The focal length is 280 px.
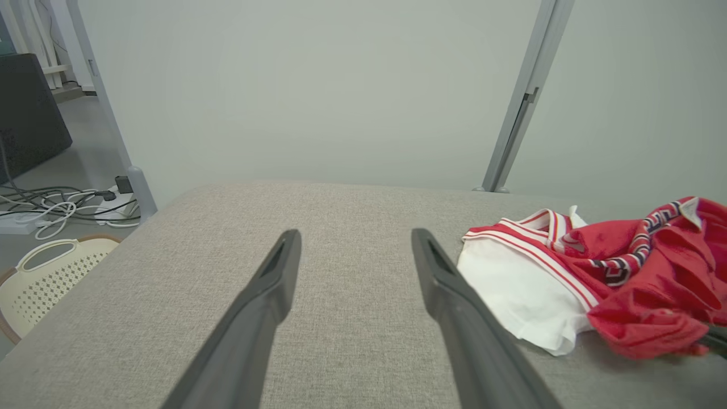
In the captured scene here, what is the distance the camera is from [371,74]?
62.7 centimetres

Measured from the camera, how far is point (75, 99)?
2.356 m

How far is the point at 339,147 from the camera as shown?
0.721m

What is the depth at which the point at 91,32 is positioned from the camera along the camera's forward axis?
567 mm

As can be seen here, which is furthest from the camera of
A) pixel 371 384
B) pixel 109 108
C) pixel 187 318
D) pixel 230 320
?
pixel 109 108

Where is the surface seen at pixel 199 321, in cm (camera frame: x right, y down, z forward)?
(-13.7, 8.7, 23.0)

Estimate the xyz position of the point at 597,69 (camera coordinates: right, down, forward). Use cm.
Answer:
(53.7, -34.3, 61.4)

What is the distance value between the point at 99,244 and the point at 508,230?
87.6 centimetres

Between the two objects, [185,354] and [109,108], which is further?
[109,108]

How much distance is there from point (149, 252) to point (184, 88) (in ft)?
1.687

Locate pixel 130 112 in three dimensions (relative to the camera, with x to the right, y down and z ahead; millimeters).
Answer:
(-578, -263, 670)

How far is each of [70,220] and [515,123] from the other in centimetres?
142.5

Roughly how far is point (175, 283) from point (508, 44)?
2.414 feet

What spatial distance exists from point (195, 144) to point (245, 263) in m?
0.587

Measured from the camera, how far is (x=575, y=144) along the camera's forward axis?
713mm

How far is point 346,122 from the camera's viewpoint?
686 mm

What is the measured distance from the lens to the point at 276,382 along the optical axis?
7.62 inches

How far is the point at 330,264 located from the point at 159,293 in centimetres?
16.0

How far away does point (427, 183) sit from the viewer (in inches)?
30.50

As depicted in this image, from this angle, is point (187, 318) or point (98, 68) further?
point (98, 68)

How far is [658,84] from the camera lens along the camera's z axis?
622 millimetres

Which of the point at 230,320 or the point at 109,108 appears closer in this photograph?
the point at 230,320

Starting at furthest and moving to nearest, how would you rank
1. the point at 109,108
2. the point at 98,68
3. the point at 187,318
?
the point at 109,108 > the point at 98,68 > the point at 187,318
